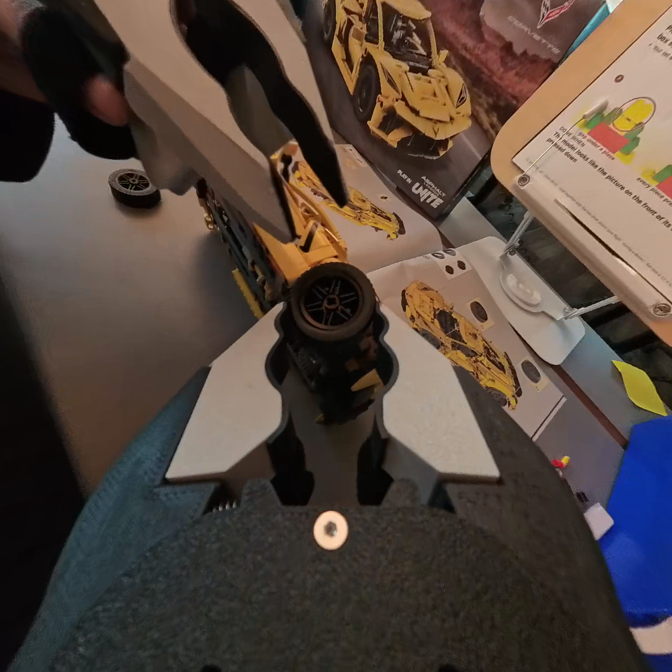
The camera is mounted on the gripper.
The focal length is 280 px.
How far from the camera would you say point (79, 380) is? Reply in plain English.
The distance between the lens and point (79, 380) is 20.0 cm.
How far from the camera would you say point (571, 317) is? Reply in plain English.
The distance between the lens and point (571, 317) is 42.7 cm.
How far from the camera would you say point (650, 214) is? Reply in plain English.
The distance between the lens and point (650, 214) is 28.0 cm.
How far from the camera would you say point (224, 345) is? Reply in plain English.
The distance between the lens and point (224, 345) is 25.0 cm.
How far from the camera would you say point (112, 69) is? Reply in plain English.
The distance between the lens and point (112, 69) is 8.1 cm.
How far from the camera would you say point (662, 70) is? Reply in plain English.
The distance between the lens and point (662, 70) is 26.8 cm.
